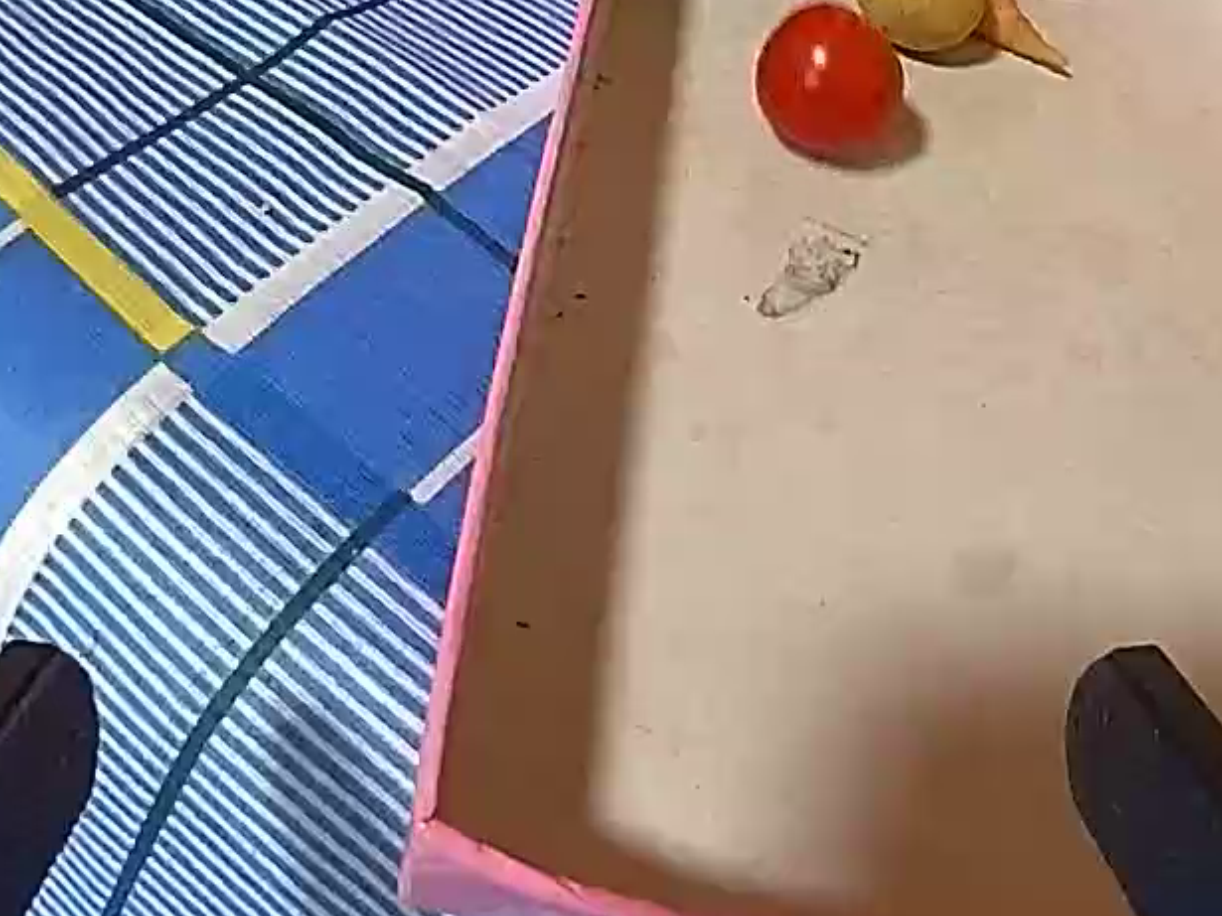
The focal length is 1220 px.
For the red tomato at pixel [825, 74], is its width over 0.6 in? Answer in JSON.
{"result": true}

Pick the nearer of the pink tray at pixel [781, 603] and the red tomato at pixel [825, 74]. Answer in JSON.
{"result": "pink tray"}

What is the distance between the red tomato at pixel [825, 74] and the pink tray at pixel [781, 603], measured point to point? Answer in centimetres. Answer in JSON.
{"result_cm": 9.3}

